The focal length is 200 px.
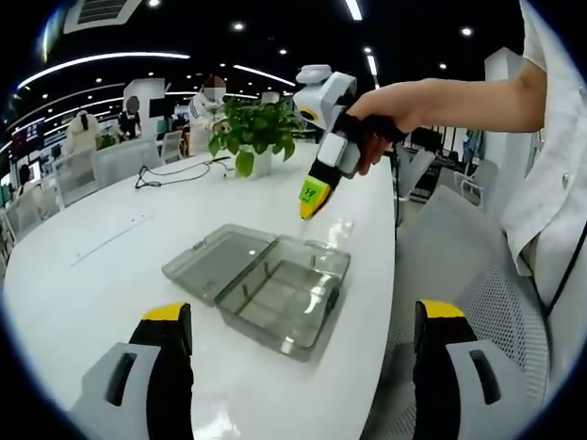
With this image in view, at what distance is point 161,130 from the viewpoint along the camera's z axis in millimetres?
2783

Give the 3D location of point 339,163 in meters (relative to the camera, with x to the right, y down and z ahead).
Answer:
(0.048, -0.059, 0.196)

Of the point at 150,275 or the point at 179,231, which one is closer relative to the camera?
the point at 150,275

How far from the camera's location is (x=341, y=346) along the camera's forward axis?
0.624 ft

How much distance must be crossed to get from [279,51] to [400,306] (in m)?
5.004

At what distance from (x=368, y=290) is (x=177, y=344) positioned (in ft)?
0.884

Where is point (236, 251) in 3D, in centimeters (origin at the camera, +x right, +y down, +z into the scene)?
(-9.2, 4.9, 30.5)

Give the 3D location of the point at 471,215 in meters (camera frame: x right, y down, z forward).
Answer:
(0.267, -0.006, 0.208)

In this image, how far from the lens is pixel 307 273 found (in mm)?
298

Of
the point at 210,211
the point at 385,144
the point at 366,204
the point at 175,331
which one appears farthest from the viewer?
the point at 366,204

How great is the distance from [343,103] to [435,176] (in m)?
2.959

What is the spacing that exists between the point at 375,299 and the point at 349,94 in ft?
0.897

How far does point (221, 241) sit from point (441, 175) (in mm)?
2940

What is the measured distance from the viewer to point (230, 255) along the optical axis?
0.294 metres

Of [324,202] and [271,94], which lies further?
[271,94]

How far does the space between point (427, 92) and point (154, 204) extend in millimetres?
671

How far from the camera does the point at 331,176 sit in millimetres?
199

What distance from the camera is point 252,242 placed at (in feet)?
1.067

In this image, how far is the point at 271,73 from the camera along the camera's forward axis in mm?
4207

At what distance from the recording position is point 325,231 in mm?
416

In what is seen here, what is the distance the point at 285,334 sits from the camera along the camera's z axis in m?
0.204

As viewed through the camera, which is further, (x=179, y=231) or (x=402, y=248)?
(x=179, y=231)

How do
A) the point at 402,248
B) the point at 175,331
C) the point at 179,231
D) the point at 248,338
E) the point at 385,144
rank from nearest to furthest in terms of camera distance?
the point at 175,331 → the point at 248,338 → the point at 385,144 → the point at 402,248 → the point at 179,231
